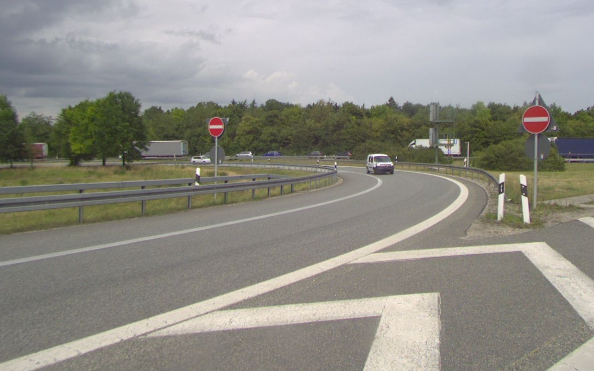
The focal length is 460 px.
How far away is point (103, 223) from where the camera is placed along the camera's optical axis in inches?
437

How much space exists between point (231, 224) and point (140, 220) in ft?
8.94

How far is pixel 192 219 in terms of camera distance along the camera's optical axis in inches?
457

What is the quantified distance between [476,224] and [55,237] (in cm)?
849

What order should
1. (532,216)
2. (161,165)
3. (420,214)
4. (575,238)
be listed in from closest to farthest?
(575,238)
(532,216)
(420,214)
(161,165)

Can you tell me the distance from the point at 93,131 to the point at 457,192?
68100mm

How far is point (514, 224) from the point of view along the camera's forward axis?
31.9 ft

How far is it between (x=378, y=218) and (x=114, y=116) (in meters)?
70.9

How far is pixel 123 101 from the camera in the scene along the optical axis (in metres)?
74.9

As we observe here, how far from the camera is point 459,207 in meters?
12.8

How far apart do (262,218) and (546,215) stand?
6.92 metres

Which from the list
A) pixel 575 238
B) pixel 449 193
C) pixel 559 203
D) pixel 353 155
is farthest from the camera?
pixel 353 155

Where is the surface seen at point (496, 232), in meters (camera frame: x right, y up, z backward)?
(3.81, -0.86, -8.79)

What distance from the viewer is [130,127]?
73579 millimetres

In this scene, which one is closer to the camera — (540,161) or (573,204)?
(573,204)

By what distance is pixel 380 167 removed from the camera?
4015 centimetres

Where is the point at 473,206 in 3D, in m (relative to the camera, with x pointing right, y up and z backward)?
(5.00, -0.55, -13.06)

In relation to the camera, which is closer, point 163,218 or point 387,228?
point 387,228

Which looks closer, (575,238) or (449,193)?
(575,238)

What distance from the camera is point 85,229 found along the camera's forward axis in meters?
10.0

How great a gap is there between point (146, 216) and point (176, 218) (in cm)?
122

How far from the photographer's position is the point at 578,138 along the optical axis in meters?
71.7

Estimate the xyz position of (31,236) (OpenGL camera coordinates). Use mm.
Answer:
(-5194, -960, -9158)
